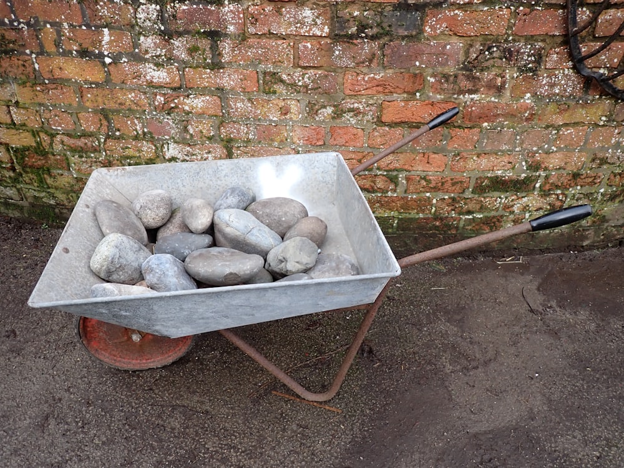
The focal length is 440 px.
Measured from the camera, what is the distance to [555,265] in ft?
7.22

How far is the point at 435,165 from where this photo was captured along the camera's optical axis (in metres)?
1.97

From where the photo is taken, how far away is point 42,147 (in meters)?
2.05

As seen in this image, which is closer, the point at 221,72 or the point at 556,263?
the point at 221,72

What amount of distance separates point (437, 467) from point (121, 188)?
1.38 meters

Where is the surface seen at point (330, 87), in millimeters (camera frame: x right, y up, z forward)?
(74, 595, 1783)

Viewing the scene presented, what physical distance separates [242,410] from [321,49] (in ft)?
4.52

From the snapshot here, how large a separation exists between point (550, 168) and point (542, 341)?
76 cm

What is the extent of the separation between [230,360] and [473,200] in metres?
1.31

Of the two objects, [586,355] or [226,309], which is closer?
[226,309]

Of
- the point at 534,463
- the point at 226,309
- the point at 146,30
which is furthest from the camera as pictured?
the point at 146,30

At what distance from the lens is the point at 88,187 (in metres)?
1.36

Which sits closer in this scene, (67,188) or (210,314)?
(210,314)

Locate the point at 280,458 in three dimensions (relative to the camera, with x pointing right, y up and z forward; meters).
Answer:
(-0.10, -0.73, 1.44)

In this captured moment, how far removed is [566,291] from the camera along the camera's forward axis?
206 centimetres

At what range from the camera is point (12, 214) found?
2.34 meters

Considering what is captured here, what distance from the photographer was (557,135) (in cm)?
188

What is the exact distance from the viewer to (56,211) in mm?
2271

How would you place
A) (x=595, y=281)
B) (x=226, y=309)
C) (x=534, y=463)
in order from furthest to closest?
(x=595, y=281)
(x=534, y=463)
(x=226, y=309)

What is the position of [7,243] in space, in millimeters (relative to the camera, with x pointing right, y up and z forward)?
(-1538, -46, 2223)

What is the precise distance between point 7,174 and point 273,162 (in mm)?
1513

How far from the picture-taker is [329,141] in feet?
6.31

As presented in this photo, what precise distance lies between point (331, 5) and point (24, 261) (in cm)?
182
